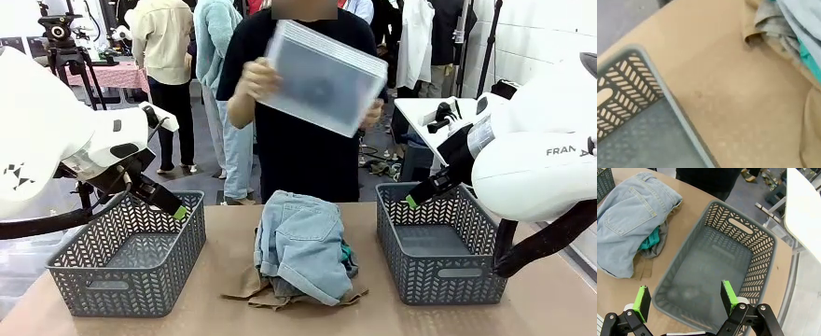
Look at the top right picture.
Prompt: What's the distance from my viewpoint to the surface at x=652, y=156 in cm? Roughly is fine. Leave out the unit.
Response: 42

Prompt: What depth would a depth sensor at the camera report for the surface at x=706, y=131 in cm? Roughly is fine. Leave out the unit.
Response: 42

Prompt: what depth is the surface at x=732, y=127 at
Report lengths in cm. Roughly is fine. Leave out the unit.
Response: 41

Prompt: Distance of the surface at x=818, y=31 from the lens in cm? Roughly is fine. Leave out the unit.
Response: 30

